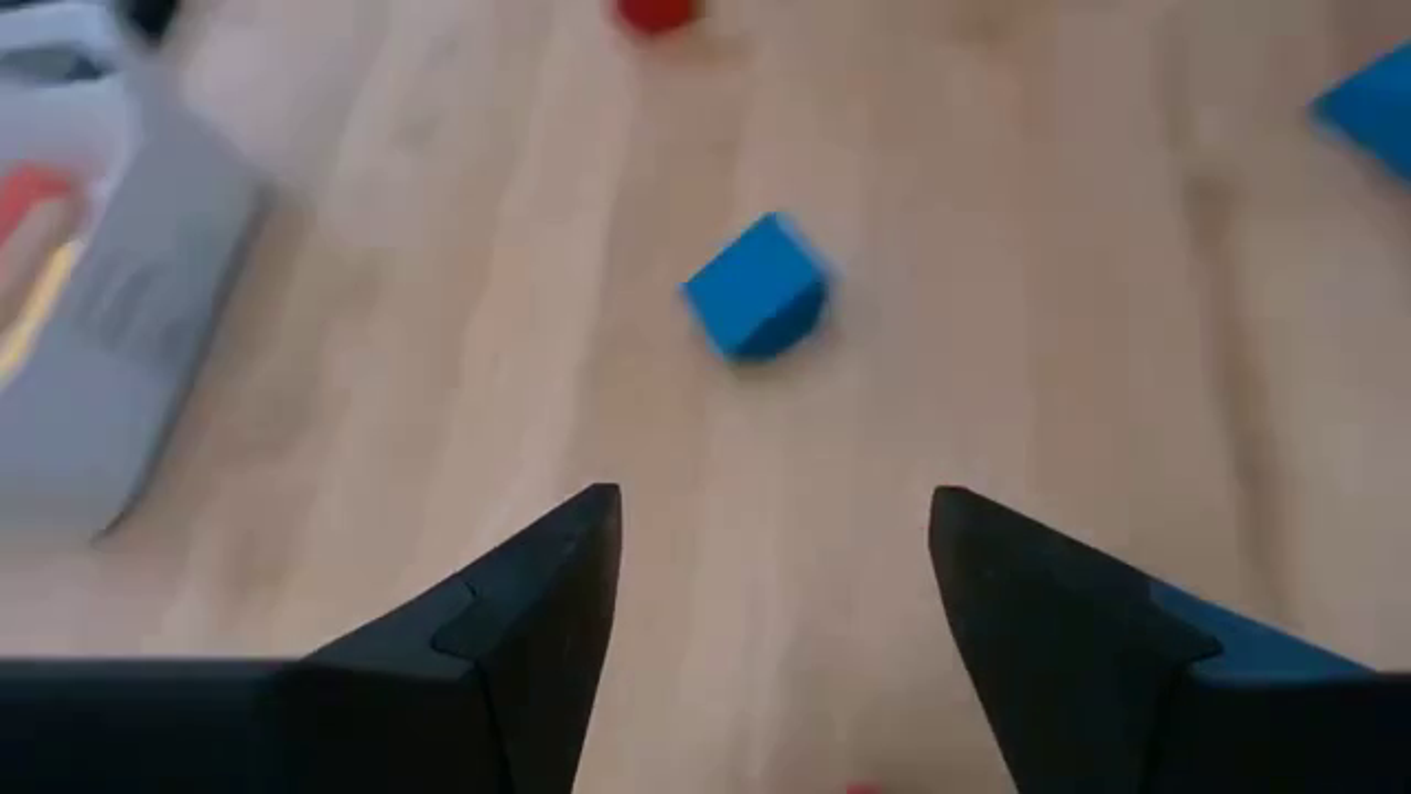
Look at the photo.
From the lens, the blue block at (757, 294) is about 21.0 cm away.
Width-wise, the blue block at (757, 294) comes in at 3.8 cm.
